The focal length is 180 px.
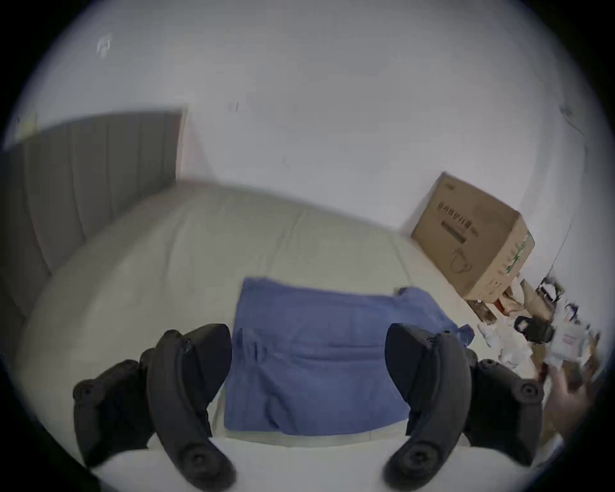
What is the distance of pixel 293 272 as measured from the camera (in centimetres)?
47.4

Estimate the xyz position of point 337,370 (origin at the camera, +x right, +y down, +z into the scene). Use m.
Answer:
(0.055, 0.226, 0.281)

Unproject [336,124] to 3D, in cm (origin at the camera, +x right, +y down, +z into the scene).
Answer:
(14.0, -59.7, 75.5)

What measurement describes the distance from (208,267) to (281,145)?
2.265ft

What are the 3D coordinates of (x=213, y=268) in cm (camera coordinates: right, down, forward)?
(-22.3, 5.2, 39.3)

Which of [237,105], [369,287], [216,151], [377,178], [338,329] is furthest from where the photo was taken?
[377,178]

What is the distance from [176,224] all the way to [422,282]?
0.919 metres

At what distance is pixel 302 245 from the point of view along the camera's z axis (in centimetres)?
59.4

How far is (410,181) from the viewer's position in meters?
0.931

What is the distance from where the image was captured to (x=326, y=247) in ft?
2.082

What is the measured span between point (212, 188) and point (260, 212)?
319 millimetres

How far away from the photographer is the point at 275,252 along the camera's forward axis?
52.4 centimetres

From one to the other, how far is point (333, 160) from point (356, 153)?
128 millimetres

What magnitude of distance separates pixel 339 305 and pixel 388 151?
852 mm

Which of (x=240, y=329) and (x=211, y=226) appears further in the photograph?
(x=211, y=226)

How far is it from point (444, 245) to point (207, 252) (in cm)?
111.3

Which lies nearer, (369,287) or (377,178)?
(369,287)

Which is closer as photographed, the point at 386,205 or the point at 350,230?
the point at 350,230

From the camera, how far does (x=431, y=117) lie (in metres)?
0.696

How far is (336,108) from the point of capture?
704 mm

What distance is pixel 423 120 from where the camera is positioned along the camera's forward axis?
0.715 metres

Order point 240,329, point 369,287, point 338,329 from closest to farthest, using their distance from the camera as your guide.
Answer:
1. point 240,329
2. point 338,329
3. point 369,287

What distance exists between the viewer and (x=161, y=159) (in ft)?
1.897
